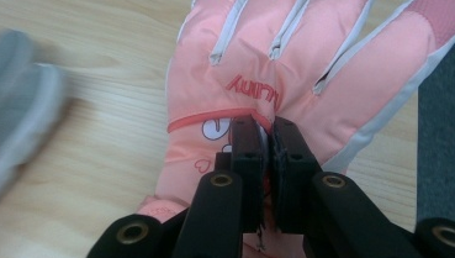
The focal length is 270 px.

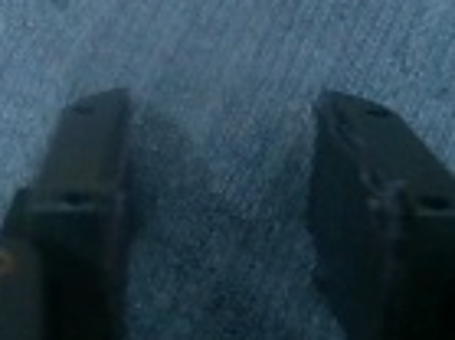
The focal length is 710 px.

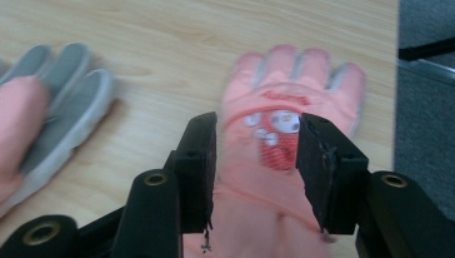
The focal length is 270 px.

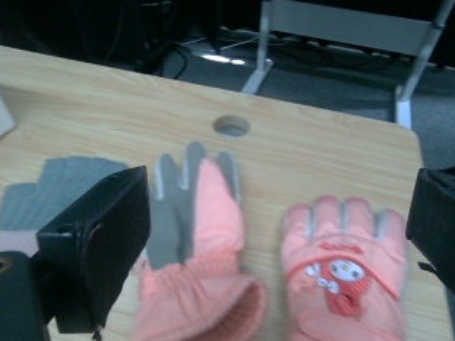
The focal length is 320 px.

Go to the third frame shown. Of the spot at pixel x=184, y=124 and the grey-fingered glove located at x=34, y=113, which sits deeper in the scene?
the spot at pixel x=184, y=124

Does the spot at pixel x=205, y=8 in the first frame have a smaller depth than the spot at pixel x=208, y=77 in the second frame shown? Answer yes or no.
no

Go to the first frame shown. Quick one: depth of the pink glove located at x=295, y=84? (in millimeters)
119 millimetres

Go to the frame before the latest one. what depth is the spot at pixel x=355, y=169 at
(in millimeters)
72 millimetres

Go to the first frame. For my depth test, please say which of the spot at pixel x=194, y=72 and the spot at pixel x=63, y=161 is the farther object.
the spot at pixel x=63, y=161

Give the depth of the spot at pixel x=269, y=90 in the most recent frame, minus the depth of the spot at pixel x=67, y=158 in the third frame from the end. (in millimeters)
1519 millimetres

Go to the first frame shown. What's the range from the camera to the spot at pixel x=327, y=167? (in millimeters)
113 millimetres

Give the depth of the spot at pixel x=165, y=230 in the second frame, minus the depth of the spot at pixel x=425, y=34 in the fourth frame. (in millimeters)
-1230 millimetres

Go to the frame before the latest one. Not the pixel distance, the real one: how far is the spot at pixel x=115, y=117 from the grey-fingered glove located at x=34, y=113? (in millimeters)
61 millimetres

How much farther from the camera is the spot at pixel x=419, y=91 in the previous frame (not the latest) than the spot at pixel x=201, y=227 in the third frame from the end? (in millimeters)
941 millimetres

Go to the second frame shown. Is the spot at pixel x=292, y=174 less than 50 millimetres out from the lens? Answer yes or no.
no

